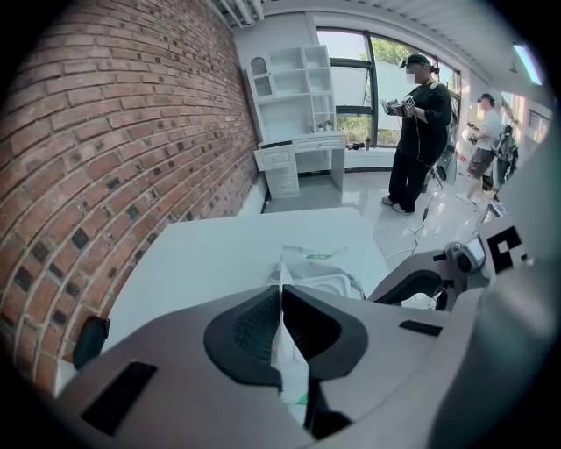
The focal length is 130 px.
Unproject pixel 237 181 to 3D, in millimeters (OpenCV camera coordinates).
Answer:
(-359, -352, 1078)

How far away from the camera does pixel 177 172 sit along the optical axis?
0.474 meters

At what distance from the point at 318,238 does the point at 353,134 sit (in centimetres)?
271.7

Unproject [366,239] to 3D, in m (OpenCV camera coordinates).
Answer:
(0.163, 0.033, 0.220)

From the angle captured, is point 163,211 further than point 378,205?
No

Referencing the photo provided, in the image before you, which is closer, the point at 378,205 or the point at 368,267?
the point at 368,267

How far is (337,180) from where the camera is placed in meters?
1.797

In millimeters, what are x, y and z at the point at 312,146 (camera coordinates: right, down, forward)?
(370, -835, 1329)

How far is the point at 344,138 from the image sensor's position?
1.229 m

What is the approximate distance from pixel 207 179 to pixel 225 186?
0.205 metres

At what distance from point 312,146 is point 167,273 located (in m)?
1.576

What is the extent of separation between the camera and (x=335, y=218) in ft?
0.912

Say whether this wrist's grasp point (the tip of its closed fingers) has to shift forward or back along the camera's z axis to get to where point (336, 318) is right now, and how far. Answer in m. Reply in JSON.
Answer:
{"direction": "back", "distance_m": 0.059}

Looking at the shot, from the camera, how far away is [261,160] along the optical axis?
123.8 centimetres

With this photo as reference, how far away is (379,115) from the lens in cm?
161.0

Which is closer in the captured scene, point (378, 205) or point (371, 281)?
point (371, 281)

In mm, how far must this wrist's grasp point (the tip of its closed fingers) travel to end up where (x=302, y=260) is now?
58

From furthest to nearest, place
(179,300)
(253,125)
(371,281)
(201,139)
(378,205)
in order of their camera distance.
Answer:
(253,125)
(378,205)
(201,139)
(179,300)
(371,281)

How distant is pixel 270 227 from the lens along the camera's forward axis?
29.3 cm

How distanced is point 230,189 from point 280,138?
1.166 metres

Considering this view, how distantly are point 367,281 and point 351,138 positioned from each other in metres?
2.767

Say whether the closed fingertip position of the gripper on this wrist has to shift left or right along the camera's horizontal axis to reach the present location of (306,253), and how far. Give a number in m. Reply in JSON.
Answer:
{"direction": "right", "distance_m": 0.029}

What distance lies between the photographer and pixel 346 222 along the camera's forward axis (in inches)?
10.37

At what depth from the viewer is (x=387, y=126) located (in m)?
1.704

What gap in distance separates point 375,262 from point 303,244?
12.8 cm

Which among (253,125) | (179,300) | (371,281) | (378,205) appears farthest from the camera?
(253,125)

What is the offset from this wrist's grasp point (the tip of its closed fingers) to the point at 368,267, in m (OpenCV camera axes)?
(0.133, 0.019, 0.069)
